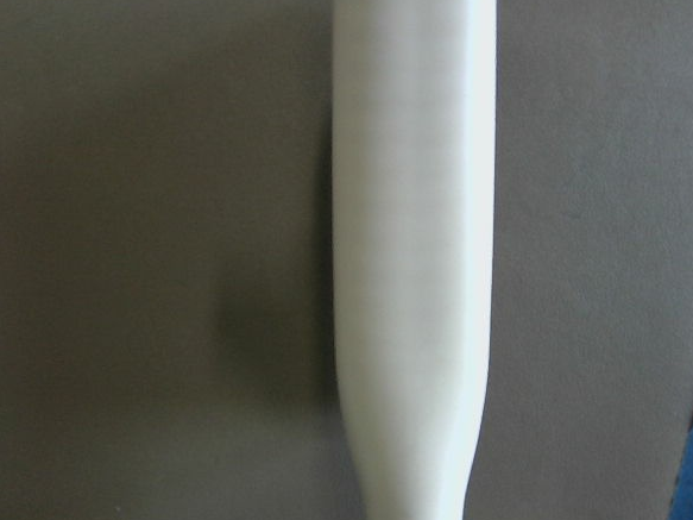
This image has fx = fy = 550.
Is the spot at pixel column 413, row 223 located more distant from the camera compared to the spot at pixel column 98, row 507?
No.

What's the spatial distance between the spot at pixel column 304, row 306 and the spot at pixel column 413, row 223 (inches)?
The distance is about 3.8 inches.

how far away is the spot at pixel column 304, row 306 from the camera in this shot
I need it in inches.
7.8 inches, roughly.

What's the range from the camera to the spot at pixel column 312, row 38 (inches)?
Depth: 7.7 inches.

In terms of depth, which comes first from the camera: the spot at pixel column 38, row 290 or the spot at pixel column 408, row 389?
Closer: the spot at pixel column 408, row 389

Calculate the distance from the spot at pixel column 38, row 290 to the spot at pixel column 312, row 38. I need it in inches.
Somewhere around 5.3 inches.

